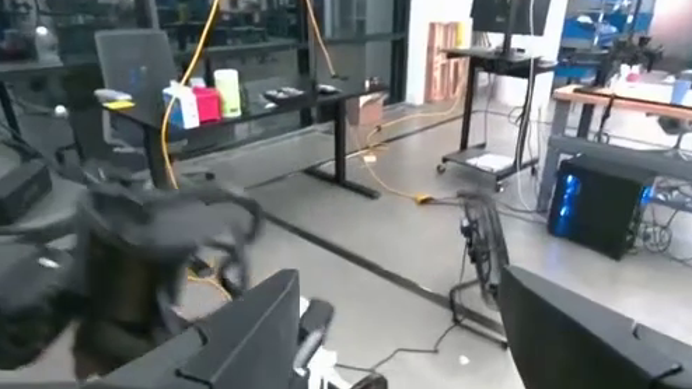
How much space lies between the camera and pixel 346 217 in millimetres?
2998

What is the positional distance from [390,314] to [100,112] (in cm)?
251.7

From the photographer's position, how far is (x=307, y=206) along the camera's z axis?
316.0 centimetres

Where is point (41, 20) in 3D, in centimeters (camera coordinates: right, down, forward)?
(-210.3, -120.4, 321.6)

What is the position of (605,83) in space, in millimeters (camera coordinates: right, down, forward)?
(1573, -674, 2677)

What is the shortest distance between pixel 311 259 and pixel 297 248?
0.154 meters

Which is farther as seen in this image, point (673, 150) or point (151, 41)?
point (151, 41)

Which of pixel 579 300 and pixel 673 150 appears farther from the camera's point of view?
pixel 673 150

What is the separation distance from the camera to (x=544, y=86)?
11.540 feet

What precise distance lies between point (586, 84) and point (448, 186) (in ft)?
3.802

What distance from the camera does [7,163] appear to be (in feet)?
3.460

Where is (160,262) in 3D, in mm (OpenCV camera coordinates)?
(-107, 39, 264)

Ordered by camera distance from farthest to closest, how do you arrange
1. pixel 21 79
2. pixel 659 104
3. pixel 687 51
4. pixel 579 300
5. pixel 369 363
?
pixel 687 51, pixel 21 79, pixel 659 104, pixel 369 363, pixel 579 300

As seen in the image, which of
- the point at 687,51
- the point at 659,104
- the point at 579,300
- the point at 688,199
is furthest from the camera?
the point at 687,51

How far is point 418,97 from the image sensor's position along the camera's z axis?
5.576m

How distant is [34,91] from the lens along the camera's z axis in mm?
3288

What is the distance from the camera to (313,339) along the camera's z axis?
1.108ft

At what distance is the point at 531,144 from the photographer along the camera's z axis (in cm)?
361.0

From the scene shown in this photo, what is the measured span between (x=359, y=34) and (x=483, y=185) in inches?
96.58

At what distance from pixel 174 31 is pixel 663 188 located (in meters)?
3.575

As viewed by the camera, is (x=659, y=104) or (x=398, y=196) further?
(x=398, y=196)

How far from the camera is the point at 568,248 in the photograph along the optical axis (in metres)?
2.632

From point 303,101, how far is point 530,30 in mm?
1617
